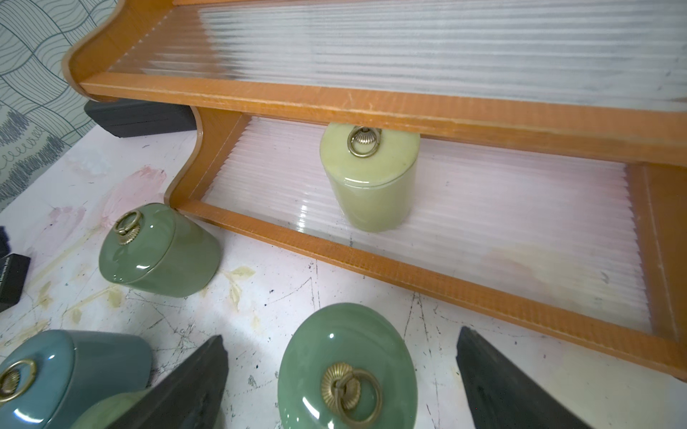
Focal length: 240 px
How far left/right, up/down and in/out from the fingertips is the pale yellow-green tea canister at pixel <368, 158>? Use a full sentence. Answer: The end effector reaches the pale yellow-green tea canister at pixel <368, 158> with its fingertips after moving 19 mm right, 41 mm up and 108 mm forward.
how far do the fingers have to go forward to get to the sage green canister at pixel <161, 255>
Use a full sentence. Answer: To be level with the sage green canister at pixel <161, 255>, the gripper must still advance 109 mm.
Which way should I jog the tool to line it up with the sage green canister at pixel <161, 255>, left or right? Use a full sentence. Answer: To line up with the sage green canister at pixel <161, 255>, the gripper must shift left.
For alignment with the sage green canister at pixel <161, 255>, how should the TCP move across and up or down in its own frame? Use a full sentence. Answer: It's 159 mm left and 40 mm down in the gripper's frame.
